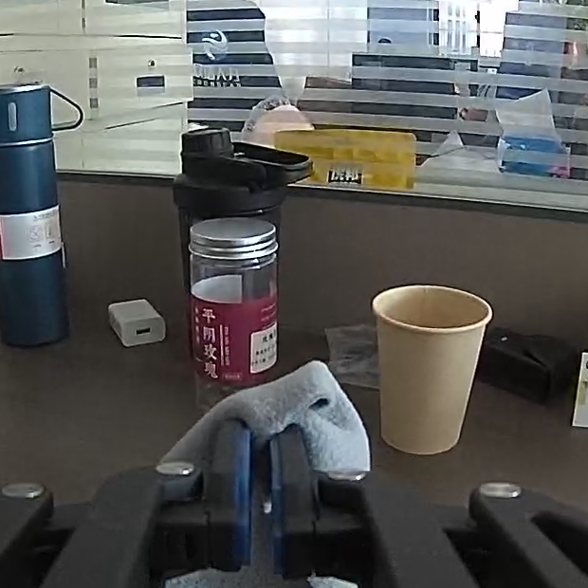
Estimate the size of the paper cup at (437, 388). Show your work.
Actual size ≈ 11.5 cm
Opposite edges: (429, 284), (442, 453)
Apparent size = sqrt((442 - 429)^2 + (453 - 284)^2) = 169 px
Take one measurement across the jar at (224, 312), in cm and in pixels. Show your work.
Actual size ≈ 6.2 cm
Opposite edges: (189, 312), (278, 312)
Apparent size = 278 - 189 = 89 px
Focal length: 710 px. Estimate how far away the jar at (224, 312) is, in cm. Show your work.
Distance from the camera = focal length * actual size / apparent size = 710 * 6.2 / 89 = 49.5 cm
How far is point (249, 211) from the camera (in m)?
0.54
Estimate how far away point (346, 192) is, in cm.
60.3
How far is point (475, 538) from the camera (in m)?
0.08
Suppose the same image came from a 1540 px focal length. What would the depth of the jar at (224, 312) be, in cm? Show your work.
Distance from the camera = focal length * actual size / apparent size = 1540 * 6.2 / 89 = 107.3 cm
